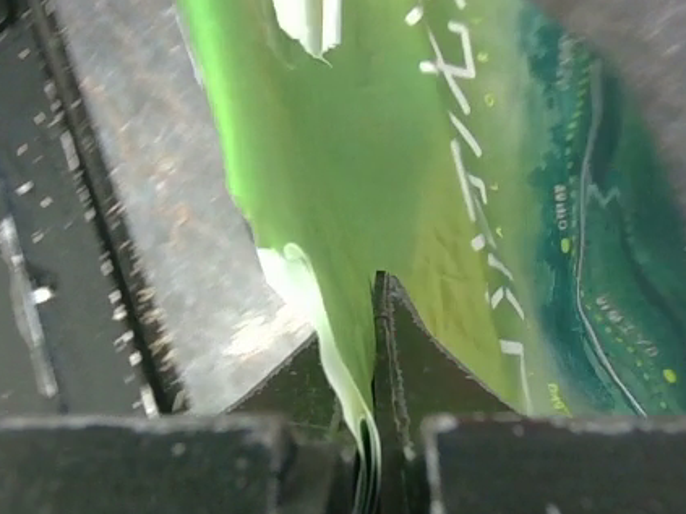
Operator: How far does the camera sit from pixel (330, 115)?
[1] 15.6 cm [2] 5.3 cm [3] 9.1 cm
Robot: 1
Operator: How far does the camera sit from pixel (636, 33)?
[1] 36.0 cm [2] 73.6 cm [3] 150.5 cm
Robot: 1
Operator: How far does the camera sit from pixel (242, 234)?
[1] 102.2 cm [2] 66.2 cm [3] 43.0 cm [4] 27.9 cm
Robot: 3
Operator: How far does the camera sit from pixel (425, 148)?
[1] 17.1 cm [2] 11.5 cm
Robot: 1
